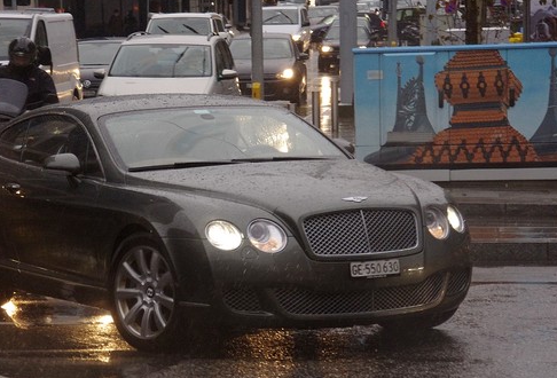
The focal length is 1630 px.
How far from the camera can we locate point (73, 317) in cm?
999

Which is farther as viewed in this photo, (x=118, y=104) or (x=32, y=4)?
(x=32, y=4)

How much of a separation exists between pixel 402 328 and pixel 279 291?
117 cm

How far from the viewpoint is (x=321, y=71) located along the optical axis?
1970 inches

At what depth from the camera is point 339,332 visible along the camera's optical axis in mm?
9242

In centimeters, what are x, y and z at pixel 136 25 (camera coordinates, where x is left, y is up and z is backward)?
(545, 629, -6270)

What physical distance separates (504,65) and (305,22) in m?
39.9

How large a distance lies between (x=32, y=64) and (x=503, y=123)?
467 cm

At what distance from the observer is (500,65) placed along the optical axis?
16137 millimetres

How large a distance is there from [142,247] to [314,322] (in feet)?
3.43

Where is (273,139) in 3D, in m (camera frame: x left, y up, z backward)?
(0.03, 0.30, -9.86)

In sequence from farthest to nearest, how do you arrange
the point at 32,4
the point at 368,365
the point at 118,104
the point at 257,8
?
the point at 32,4 → the point at 257,8 → the point at 118,104 → the point at 368,365

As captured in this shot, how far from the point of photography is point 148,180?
29.6 ft

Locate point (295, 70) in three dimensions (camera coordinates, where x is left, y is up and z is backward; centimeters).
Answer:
(-34, 245, -3367)

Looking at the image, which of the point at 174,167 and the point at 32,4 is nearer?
the point at 174,167

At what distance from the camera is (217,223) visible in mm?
8431

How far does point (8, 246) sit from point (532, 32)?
20134 mm

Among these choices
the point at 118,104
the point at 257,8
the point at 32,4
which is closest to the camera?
the point at 118,104

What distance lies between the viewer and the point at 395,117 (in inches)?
645

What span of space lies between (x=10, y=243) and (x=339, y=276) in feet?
8.36

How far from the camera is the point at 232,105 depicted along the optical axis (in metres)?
10.2

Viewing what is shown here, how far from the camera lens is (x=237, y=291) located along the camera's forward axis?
27.3ft
